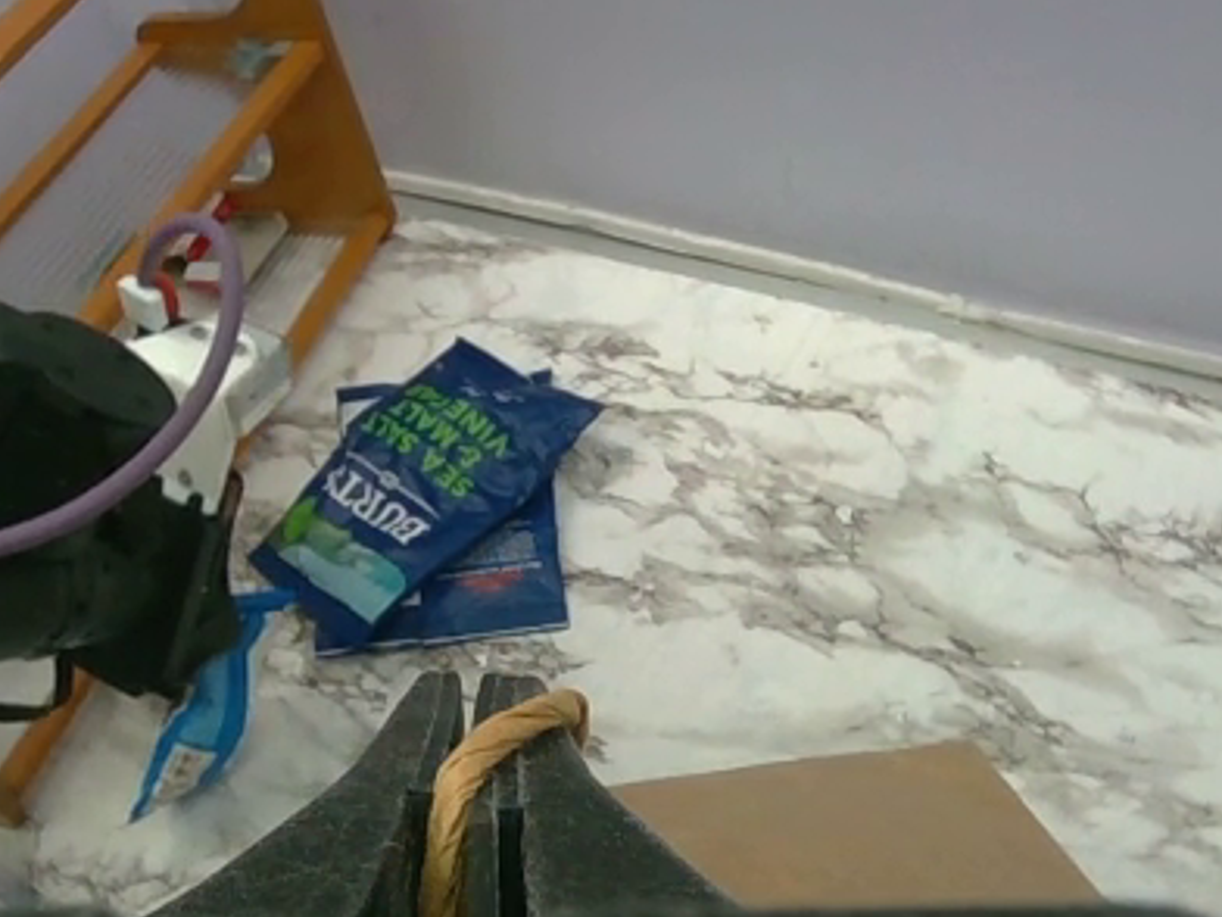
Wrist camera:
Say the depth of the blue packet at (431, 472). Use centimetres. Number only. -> 67.4
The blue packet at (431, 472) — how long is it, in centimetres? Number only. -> 17.4
